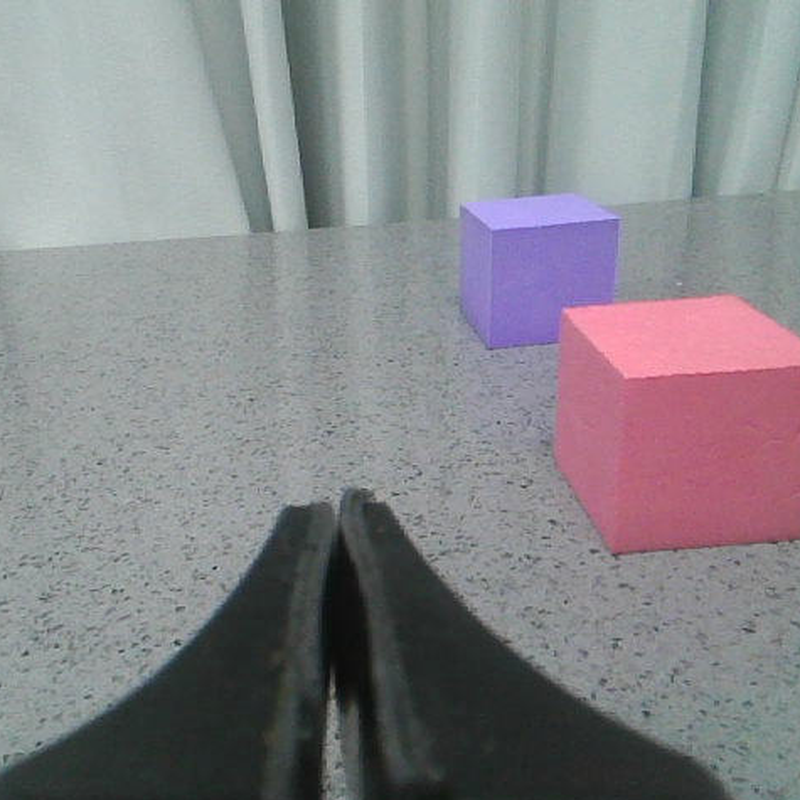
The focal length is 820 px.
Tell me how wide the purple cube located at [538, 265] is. 7.9 cm
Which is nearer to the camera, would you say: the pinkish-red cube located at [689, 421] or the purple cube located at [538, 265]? The pinkish-red cube
